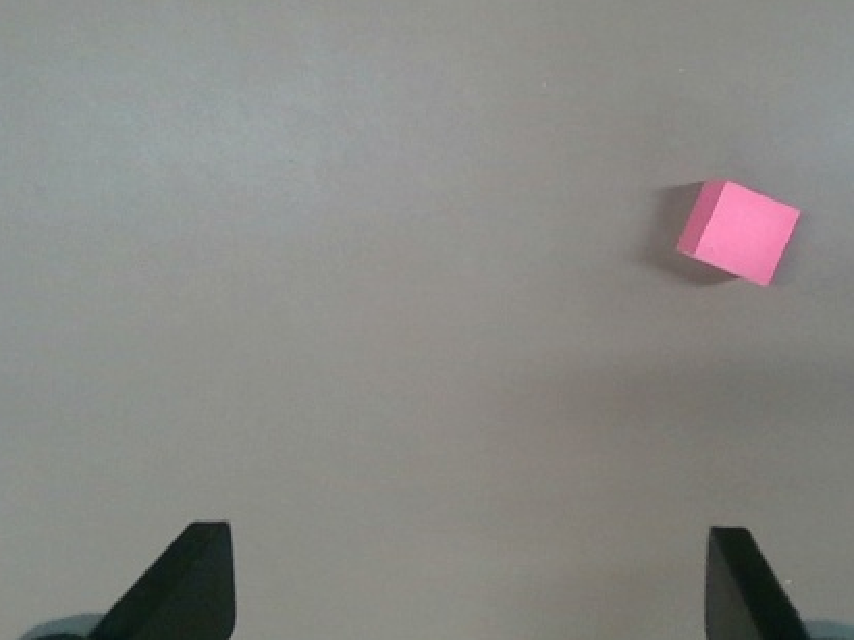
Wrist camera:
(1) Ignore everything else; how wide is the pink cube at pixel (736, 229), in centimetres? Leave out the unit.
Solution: 7.3
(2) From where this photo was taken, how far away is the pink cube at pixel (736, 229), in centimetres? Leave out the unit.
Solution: 58.2
